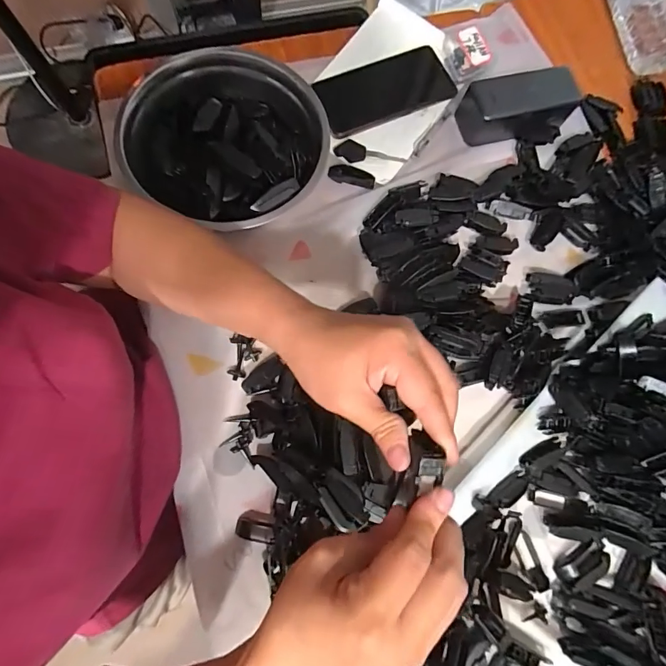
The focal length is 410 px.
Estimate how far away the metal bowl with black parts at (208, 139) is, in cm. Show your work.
Edges: (113, 139), (330, 139)
Real size across the line of sight ≈ 22.9 cm
Size in the image = 330 - 113 = 217 px
Distance = focal length * real size / size in the image = 410 * 22.9 / 217 = 43.3 cm
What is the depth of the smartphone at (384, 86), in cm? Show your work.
Edges: (325, 112), (445, 69)
Real size across the line of sight ≈ 15.5 cm
Size in the image = sqrt((445 - 325)^2 + (112 - 69)^2) = 127 px
Distance = focal length * real size / size in the image = 410 * 15.5 / 127 = 50.0 cm
